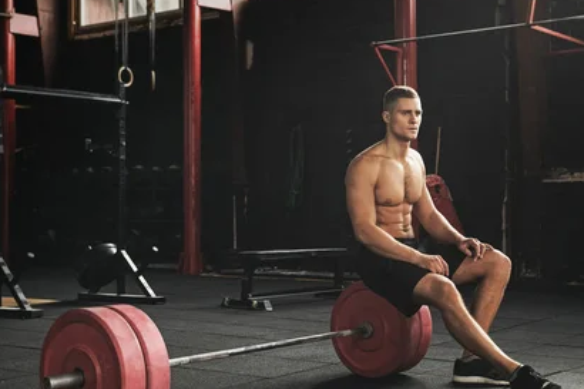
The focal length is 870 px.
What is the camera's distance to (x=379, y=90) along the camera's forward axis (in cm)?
796

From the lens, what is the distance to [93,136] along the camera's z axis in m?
10.3

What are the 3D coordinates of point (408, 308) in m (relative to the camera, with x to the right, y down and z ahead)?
(0.41, 0.40, 3.04)

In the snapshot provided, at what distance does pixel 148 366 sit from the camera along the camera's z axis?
2.52m

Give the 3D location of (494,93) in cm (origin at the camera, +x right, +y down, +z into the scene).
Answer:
(170, -85, 719)

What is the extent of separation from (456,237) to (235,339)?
5.55 ft

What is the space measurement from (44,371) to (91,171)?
740 centimetres

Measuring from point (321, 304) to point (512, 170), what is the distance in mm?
2110

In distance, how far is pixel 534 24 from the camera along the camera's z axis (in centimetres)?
567

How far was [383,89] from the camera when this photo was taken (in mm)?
7895

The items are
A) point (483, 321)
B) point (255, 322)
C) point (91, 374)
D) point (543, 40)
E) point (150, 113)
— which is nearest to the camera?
point (91, 374)

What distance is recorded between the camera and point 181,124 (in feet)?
31.4

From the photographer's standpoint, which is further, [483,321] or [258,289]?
[258,289]

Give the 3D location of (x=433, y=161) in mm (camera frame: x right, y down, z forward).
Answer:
(1235, -286, 7489)

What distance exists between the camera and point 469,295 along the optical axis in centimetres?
640

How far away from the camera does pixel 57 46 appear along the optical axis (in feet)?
34.5

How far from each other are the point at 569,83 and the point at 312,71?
2.65 m

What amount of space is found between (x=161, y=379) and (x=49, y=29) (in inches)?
340

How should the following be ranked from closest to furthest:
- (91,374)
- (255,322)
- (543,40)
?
(91,374) → (255,322) → (543,40)

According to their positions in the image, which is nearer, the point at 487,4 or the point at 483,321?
the point at 483,321

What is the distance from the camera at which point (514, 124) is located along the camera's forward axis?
7.07 metres

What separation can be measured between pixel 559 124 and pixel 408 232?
13.2 feet

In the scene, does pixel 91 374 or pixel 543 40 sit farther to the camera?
pixel 543 40
